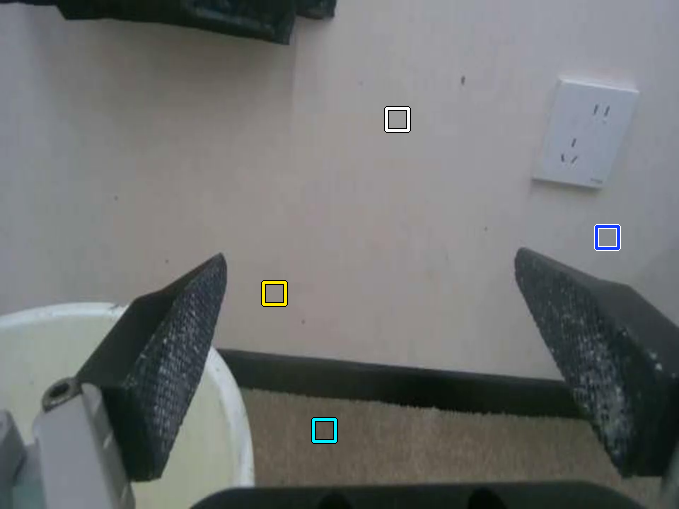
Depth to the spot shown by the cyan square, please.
Around 51.0 cm.
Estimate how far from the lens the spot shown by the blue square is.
Around 44.3 cm.
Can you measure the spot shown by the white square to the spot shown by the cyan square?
Around 34.6 cm.
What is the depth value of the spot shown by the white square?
Around 38.8 cm.
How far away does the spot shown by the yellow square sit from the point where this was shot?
Around 48.9 cm.
